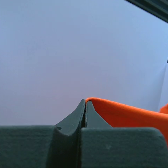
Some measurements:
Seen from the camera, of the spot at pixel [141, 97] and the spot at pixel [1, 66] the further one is the spot at pixel [141, 97].
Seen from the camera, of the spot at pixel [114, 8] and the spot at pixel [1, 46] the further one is the spot at pixel [114, 8].
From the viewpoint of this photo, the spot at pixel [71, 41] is 72.6 centimetres away.
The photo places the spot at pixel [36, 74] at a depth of 68.0 centimetres.
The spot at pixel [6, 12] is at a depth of 61.5 centimetres.
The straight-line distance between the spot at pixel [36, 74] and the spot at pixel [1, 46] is 18.7 centimetres.
